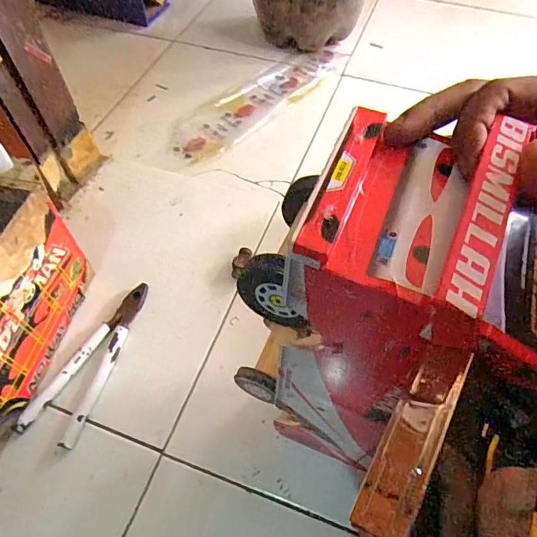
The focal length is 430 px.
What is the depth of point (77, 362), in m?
0.522
